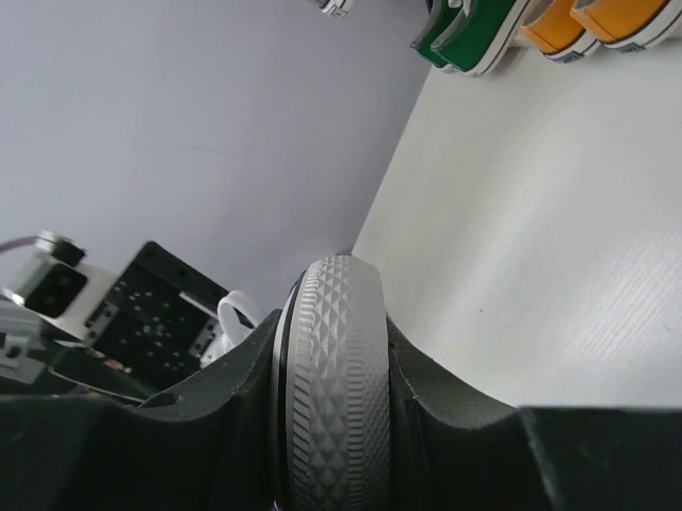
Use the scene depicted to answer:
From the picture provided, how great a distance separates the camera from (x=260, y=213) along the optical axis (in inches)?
33.31

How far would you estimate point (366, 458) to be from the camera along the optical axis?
0.089 m

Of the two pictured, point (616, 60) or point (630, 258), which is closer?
point (630, 258)

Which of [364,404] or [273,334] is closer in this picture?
[364,404]

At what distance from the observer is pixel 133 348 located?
350 mm

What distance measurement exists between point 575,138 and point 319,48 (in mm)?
467

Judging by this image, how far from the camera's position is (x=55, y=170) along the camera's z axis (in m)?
0.711

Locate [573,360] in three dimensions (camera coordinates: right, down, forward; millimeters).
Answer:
(217, 95, 386)

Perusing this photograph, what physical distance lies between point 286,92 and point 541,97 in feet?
1.419

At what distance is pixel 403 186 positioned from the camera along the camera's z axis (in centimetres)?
74.1

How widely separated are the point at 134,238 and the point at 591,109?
76.8 centimetres

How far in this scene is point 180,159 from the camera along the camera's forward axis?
75.4 centimetres

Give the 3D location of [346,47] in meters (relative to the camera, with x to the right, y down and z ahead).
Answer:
(0.010, -0.371, 0.727)

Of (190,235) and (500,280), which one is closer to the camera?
(500,280)

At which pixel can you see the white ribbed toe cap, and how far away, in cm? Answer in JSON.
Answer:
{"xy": [336, 405], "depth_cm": 9.1}

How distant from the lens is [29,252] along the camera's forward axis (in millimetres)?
769

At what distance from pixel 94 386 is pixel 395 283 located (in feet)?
1.561

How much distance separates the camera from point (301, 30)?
2.285 ft
